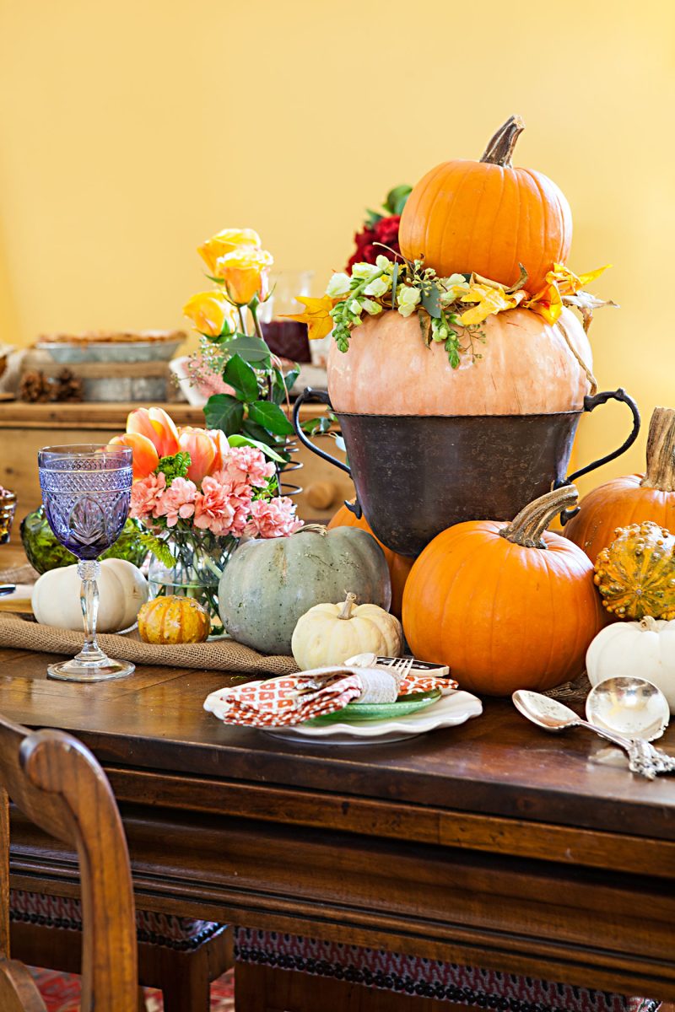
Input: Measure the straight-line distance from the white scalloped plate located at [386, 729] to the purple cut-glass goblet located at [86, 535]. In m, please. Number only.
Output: 0.36
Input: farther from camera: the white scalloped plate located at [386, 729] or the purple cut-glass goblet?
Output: purple cut-glass goblet
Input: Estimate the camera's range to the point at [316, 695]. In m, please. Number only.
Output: 1.31
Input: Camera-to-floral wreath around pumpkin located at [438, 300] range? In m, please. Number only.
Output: 1.50
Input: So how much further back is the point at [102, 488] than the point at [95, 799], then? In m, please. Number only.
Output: 0.44
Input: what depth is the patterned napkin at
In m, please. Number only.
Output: 1.31
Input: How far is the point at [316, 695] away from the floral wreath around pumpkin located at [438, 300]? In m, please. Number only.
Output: 0.40
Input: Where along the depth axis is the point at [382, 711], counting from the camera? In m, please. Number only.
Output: 1.33
